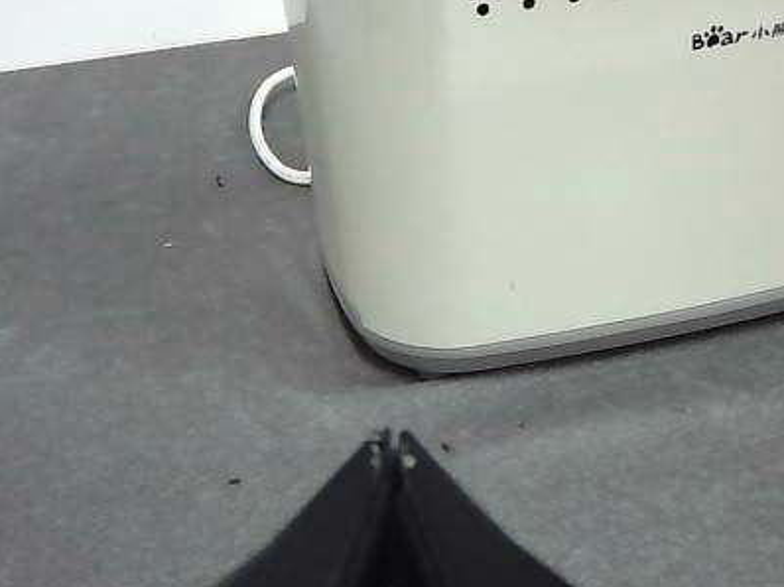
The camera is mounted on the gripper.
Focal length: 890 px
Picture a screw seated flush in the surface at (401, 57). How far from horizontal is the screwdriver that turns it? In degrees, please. 0°
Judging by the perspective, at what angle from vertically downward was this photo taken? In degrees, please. 57°
